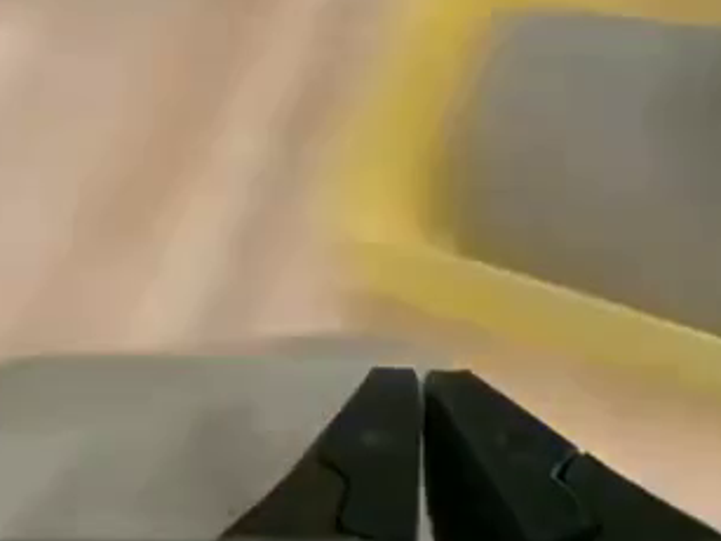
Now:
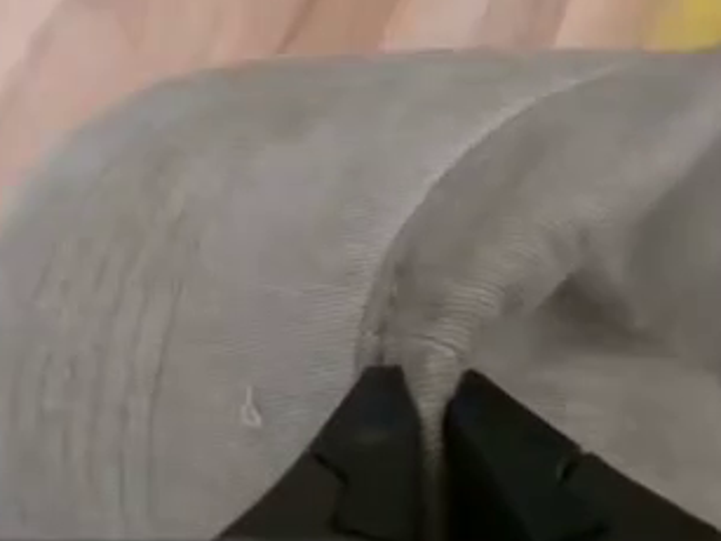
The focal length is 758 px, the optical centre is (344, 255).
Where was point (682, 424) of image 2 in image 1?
hidden
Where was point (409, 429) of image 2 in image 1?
on the gripper
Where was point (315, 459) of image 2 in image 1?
on the gripper
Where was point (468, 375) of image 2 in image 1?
on the gripper
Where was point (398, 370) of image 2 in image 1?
on the gripper
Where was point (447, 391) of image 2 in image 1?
on the gripper
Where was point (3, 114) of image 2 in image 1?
out of view
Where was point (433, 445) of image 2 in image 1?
on the gripper
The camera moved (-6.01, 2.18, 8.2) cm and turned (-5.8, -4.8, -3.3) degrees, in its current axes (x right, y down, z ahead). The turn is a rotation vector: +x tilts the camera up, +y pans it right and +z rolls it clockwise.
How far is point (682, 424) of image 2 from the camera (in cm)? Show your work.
Match in image 1: hidden, so can't triangulate
Depth ≈ 14.4 cm
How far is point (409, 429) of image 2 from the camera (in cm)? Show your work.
Match in image 1: it moves with the camera, so can't triangulate
Depth ≈ 8.0 cm
